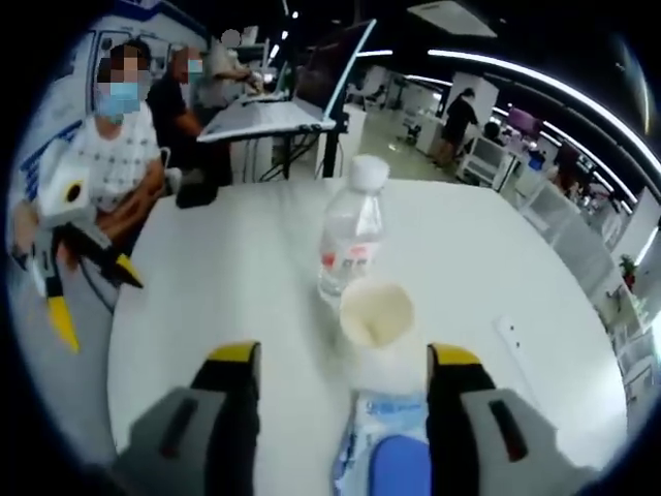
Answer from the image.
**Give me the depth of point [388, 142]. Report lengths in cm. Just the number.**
358.8

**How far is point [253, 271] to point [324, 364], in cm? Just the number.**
15.7

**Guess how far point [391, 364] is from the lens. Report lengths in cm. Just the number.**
21.8

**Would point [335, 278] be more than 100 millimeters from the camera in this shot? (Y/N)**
Y

